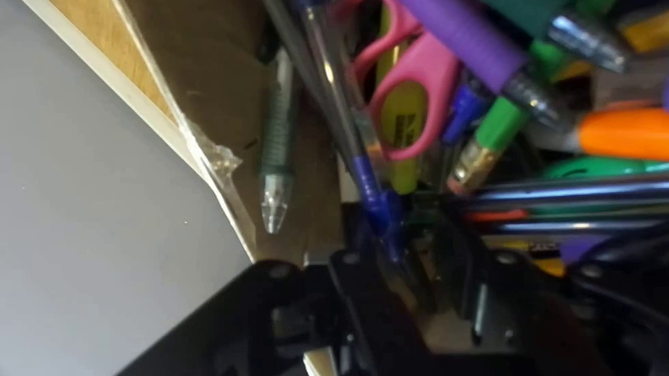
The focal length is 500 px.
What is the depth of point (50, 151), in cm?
171.4
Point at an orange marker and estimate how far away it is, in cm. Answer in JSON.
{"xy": [631, 133], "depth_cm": 12.3}
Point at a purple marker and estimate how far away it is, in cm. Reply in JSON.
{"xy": [440, 7], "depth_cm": 12.1}
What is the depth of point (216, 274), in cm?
168.9
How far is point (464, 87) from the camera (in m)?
0.14
